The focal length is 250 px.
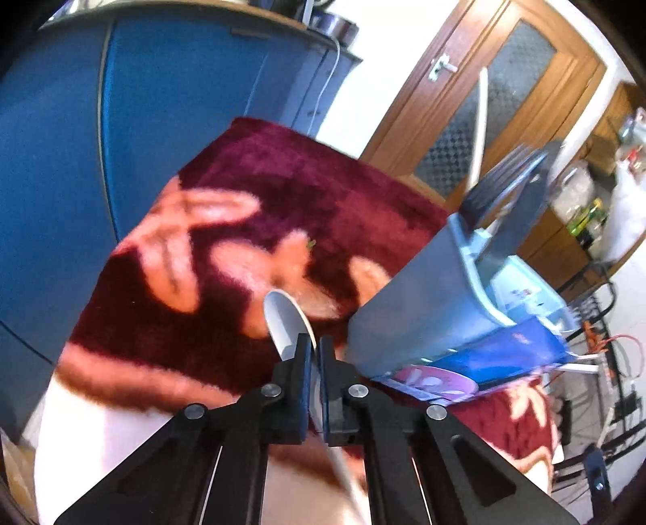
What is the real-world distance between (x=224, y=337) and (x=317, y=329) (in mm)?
71

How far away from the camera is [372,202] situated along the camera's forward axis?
29.8 centimetres

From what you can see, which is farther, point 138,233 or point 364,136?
point 364,136

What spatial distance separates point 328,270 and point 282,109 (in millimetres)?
881

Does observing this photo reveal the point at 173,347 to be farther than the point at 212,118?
No

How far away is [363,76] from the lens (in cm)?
99.9

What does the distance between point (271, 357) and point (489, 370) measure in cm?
12.8

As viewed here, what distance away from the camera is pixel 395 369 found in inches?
5.43

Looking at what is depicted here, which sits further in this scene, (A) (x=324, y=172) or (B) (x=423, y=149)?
(B) (x=423, y=149)

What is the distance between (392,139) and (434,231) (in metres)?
1.100

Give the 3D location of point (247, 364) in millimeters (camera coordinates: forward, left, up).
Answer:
(132, 40, -50)

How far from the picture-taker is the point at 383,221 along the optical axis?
0.283m

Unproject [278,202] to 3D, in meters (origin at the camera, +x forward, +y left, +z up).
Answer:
(0.223, 0.036, 0.068)

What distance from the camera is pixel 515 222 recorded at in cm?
7.8

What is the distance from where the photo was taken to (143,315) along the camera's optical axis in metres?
0.124

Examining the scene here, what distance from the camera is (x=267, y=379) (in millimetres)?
131

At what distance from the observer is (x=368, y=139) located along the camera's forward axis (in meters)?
1.248
